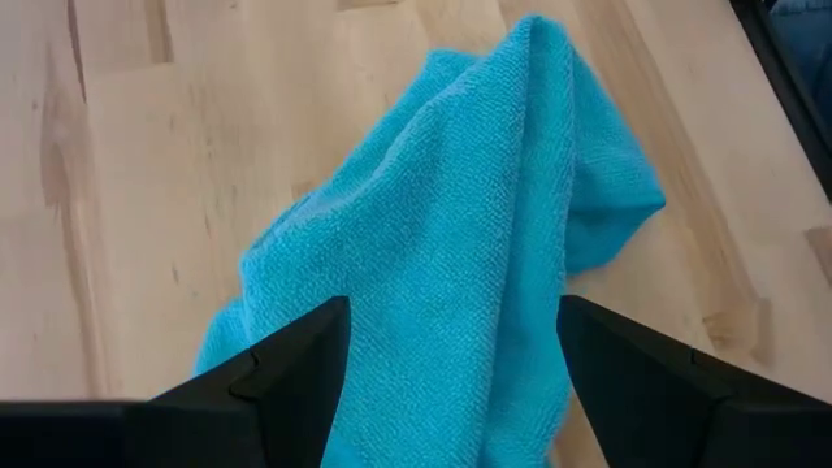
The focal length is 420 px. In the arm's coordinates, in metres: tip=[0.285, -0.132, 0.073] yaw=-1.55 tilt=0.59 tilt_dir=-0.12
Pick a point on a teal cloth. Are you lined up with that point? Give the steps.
Teal cloth: at (455, 261)
Going straight down, the gripper lands at: (436, 319)
Offset right in the picture ~ 0.006 m
Offset up in the picture ~ 0.021 m
Picture right, in the arm's axes = (cos(yaw), sin(yaw)) = (cos(-1.55), sin(-1.55)) = (0.021, -1.000)
Picture up, in the arm's axes = (-sin(yaw), cos(yaw)) = (1.000, 0.021)
Move = offset right * picture right + offset up * picture up = 0.006 * (0.021, -1.000) + 0.021 * (1.000, 0.021) = (0.021, -0.006) m
Goal = tip + move = (0.285, -0.132) + (0.021, -0.006) = (0.306, -0.138) m
Length of the move = sqrt(0.021**2 + (-0.006)**2) = 0.022 m
Lined up (within 0.02 m)? 0.022 >= 0.02, so no
